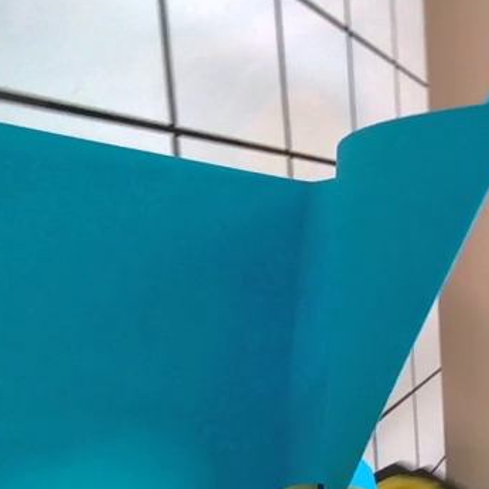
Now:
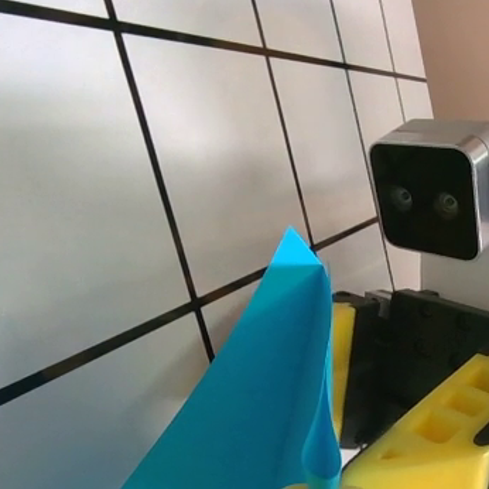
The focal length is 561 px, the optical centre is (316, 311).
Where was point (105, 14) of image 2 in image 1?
[168, 119]
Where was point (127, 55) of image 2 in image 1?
[178, 147]
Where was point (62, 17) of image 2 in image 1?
[136, 116]
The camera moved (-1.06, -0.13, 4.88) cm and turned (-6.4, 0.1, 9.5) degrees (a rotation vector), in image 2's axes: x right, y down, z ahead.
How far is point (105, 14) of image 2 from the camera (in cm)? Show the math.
Same point in image 1: (168, 119)
Lens distortion: small
Without the rotation = (168, 119) rotated by (6.4, -0.1, -9.5) degrees = (124, 75)
Shift in y = 75 - 14 = 61 px
Pixels from centre = 75 - 311 = -236 px
Depth = (focal length * move down - pixels from centre * move ahead) / shift = (561 * (-0.13) - (-236) * 4.88) / 61 = (-72.93 - (-1151.68)) / 61 = 1078.75 / 61 = 17.7 cm
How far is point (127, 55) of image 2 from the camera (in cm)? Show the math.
Same point in image 1: (178, 147)
Lens distortion: small
Without the rotation = (178, 147) rotated by (6.4, -0.1, -9.5) degrees = (140, 103)
Shift in y = 103 - 55 = 48 px
Pixels from centre = 103 - 311 = -208 px
Depth = (focal length * move down - pixels from centre * move ahead) / shift = (561 * (-0.13) - (-208) * 4.88) / 48 = (-72.93 - (-1015.04)) / 48 = 942.11 / 48 = 19.6 cm
